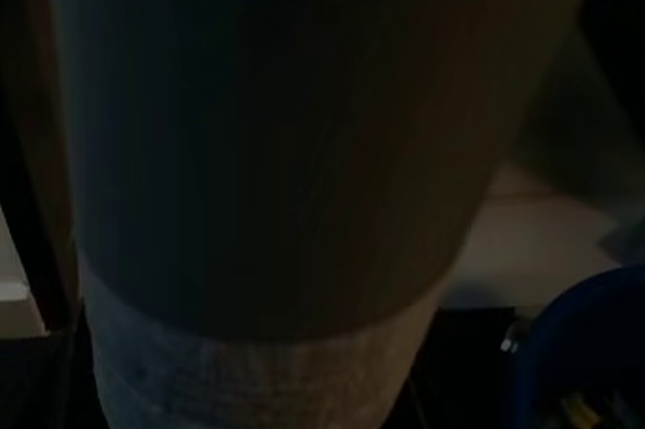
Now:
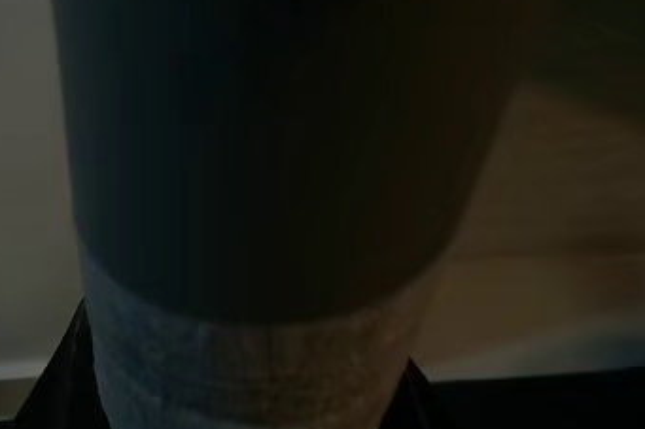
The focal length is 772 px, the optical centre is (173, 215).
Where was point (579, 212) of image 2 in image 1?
hidden
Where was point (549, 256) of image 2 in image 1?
hidden
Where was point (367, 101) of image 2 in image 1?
on the gripper
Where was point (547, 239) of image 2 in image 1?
hidden
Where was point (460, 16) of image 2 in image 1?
on the gripper
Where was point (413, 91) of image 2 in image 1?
on the gripper
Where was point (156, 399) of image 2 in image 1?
on the gripper
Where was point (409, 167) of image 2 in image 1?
on the gripper
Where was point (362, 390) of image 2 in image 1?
on the gripper
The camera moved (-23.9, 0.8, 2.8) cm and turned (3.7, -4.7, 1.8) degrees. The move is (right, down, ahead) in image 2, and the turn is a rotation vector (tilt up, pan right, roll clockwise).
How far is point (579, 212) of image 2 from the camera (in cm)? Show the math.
In image 1: hidden, so can't triangulate
Estimated depth ≈ 82.3 cm
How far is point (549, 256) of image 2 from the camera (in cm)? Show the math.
In image 1: hidden, so can't triangulate
Estimated depth ≈ 87.0 cm
